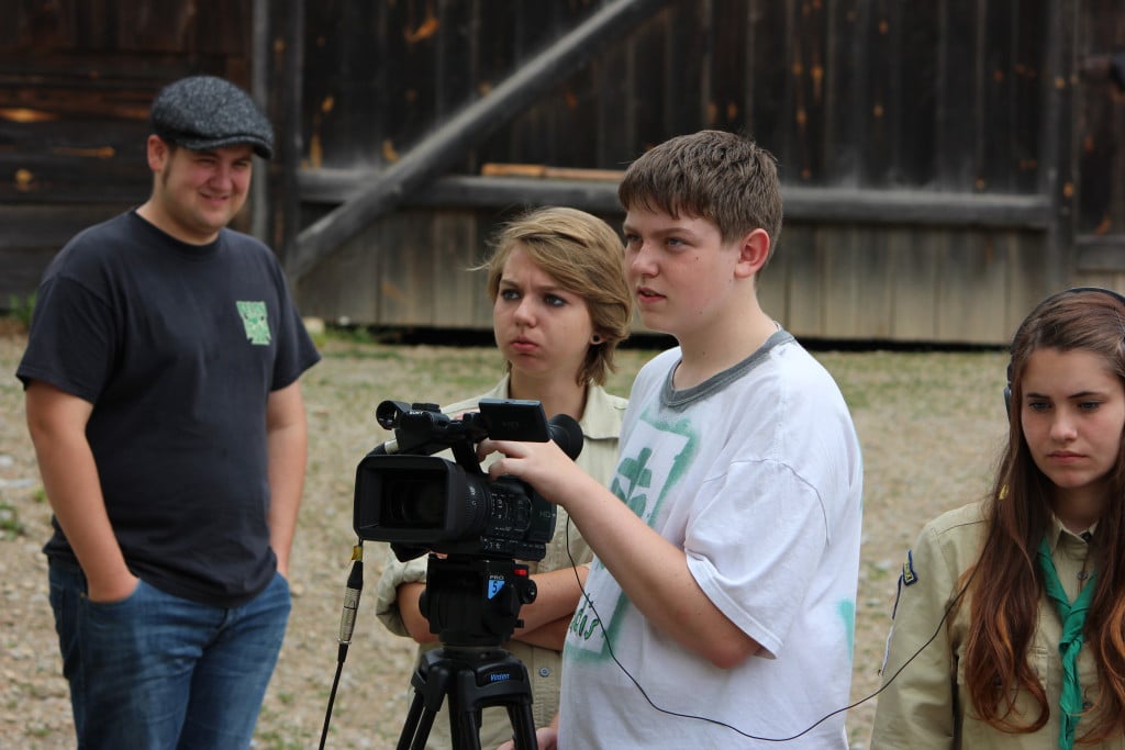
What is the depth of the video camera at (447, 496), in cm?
401.2
